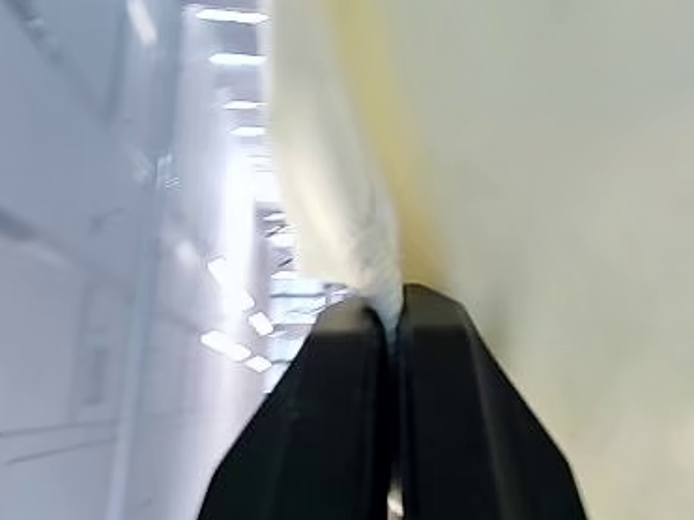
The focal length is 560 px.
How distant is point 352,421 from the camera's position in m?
0.063

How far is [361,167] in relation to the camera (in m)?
0.087

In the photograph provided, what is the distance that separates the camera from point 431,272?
8.8 centimetres

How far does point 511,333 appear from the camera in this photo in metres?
0.094

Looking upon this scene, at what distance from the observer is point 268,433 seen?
6.4cm
